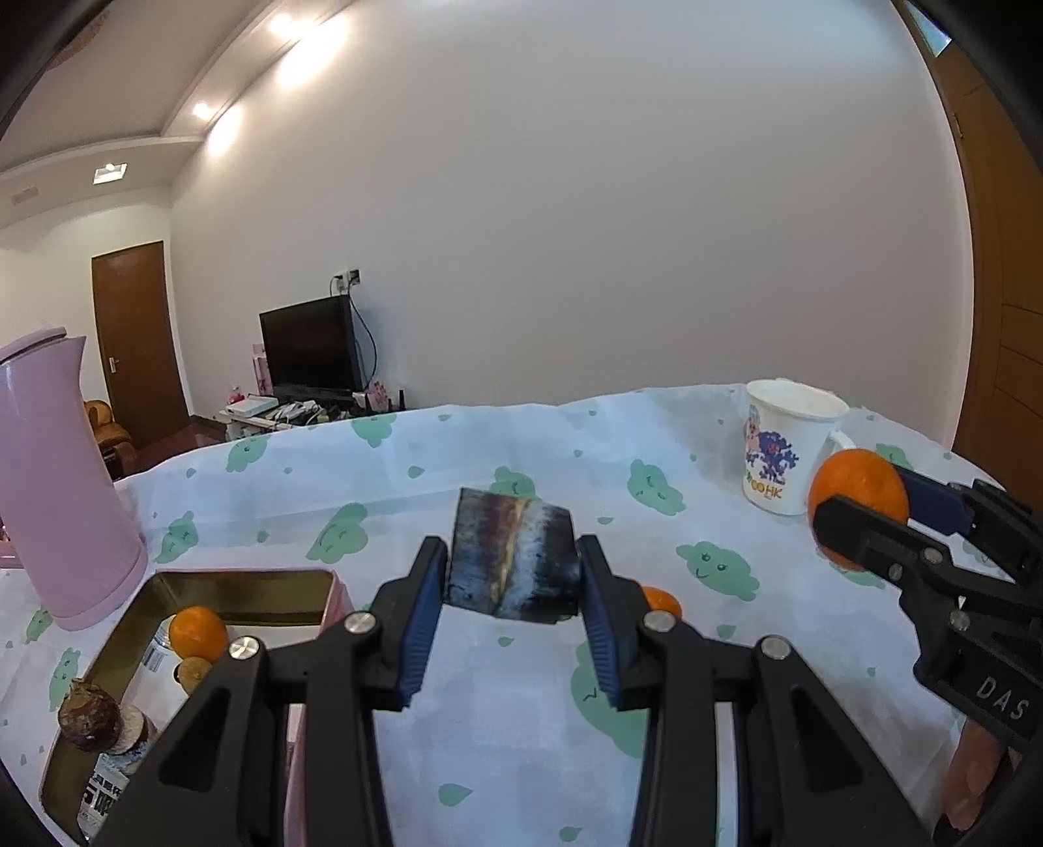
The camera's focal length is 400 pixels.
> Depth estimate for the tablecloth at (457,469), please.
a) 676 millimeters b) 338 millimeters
b) 338 millimeters
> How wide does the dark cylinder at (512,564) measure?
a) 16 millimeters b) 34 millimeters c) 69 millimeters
b) 34 millimeters
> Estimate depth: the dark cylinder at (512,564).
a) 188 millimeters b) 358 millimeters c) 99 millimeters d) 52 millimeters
c) 99 millimeters
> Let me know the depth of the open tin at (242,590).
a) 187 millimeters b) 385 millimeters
a) 187 millimeters
